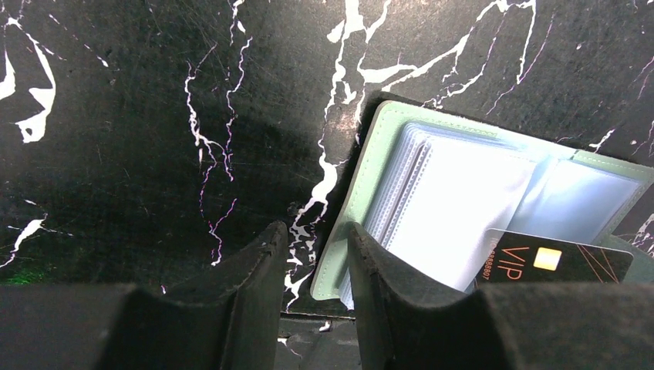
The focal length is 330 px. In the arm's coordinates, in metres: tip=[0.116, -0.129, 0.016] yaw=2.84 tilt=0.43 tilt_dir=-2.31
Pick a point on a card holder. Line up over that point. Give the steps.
Card holder: pixel (456, 193)
Going straight down, the gripper lands at: (314, 223)
Error right in the image ≈ 0.057 m
Error up in the image ≈ 0.020 m
Image right, in the arm's axes = (cos(yaw), sin(yaw)) = (cos(2.84), sin(2.84)) = (-0.955, 0.297)
Image up, in the arm's axes = (-sin(yaw), cos(yaw)) = (-0.297, -0.955)
Move = error right × image right + error up × image up = 0.057 × (-0.955, 0.297) + 0.020 × (-0.297, -0.955) = (-0.060, -0.002) m
Goal = tip + move = (0.116, -0.129) + (-0.060, -0.002) = (0.056, -0.131) m
Distance to move = √((-0.060)² + (-0.002)²) = 0.060 m
Lined up before the move (within 0.02 m)? 0.060 ≥ 0.02, so no
